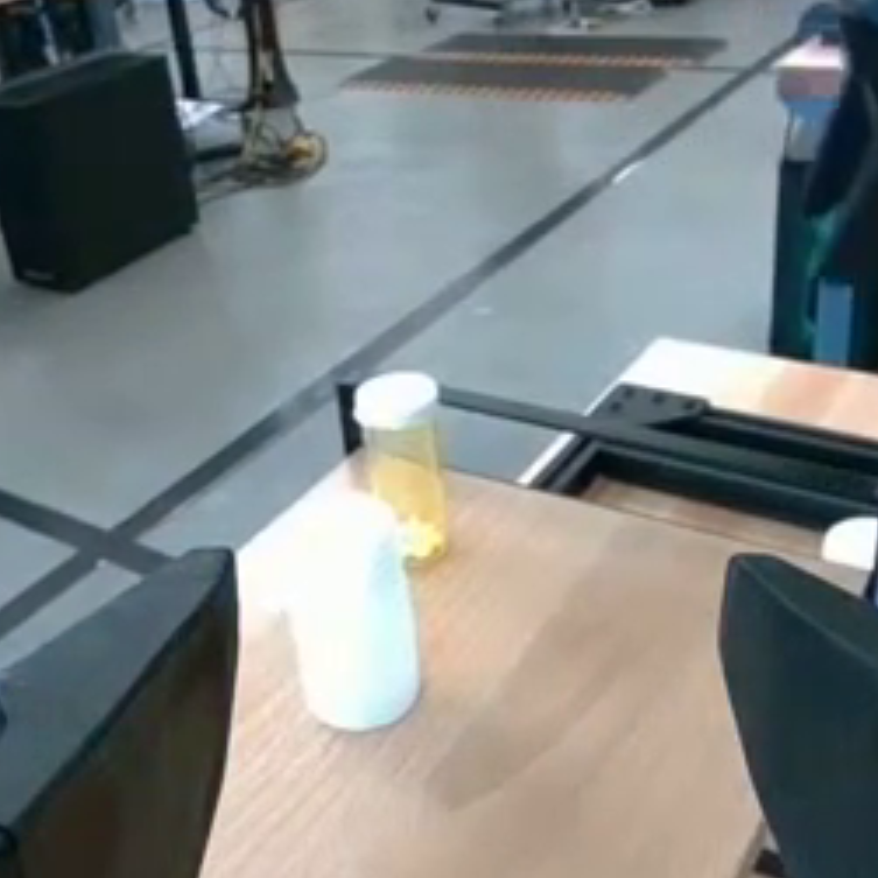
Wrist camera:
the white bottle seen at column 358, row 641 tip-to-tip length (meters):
0.06
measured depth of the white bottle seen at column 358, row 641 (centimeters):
30
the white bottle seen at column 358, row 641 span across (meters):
0.03
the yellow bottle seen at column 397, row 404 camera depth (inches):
14
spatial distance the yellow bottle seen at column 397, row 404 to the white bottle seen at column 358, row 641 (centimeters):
9
